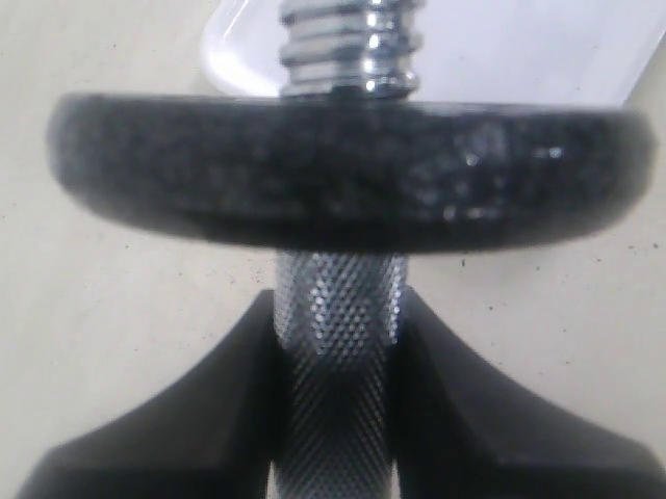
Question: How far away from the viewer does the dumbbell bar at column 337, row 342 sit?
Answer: Looks like 95 mm.

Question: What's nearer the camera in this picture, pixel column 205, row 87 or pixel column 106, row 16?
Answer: That's pixel column 205, row 87.

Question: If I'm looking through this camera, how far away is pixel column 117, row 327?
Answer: Roughly 255 mm.

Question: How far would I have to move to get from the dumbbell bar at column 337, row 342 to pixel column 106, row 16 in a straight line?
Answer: They're about 334 mm apart.

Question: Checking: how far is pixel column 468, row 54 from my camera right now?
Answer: The camera is 245 mm from pixel column 468, row 54.

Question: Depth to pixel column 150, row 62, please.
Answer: Approximately 314 mm.

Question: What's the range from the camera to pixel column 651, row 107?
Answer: Maybe 208 mm.

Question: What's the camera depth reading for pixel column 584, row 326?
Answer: Roughly 189 mm from the viewpoint.

